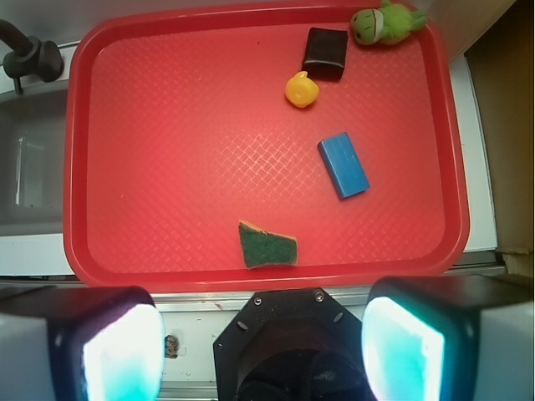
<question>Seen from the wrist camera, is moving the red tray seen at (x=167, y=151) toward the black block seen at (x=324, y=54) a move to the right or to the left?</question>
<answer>right</answer>
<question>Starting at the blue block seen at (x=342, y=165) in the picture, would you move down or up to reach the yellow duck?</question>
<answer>up</answer>
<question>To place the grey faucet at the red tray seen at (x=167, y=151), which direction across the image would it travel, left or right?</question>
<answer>right</answer>
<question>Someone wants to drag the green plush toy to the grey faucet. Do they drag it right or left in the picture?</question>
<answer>left</answer>
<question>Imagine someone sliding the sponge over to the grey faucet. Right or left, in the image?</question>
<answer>left</answer>
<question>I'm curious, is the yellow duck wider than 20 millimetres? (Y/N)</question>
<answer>Y</answer>
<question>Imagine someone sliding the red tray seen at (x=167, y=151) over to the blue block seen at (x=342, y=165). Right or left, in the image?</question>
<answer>right</answer>
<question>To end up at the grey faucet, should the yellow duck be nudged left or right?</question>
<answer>left</answer>
